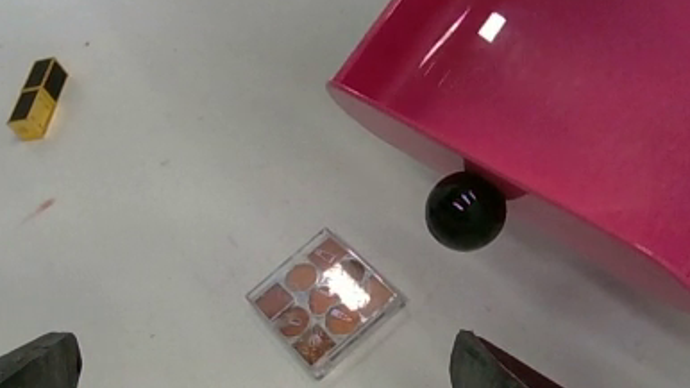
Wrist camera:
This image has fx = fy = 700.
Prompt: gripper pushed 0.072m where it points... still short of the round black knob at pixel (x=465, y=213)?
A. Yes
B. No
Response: A. Yes

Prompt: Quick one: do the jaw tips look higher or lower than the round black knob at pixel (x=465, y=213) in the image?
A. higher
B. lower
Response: B. lower

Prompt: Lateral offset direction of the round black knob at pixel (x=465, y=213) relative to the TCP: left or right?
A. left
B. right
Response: B. right

